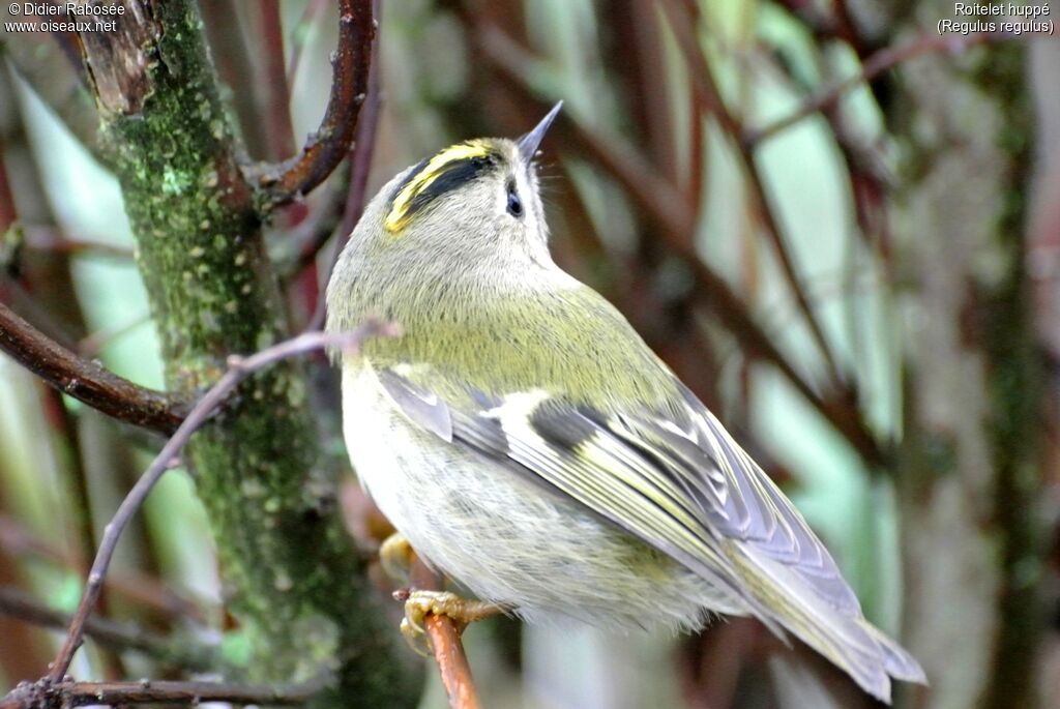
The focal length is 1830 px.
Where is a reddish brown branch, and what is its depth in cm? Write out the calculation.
Pixel: (174, 455)
Opposite edges: (47, 678), (371, 322)
Size in pixels = √((371 - 47)² + (678 - 322)²) = 481 px
Real size ≈ 5.6 cm
Distance = focal length × real size / size in pixels = 1830 × 5.6 / 481 = 21.3 cm
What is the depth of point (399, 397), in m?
0.282
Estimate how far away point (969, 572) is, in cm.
32.6
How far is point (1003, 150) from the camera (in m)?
0.316
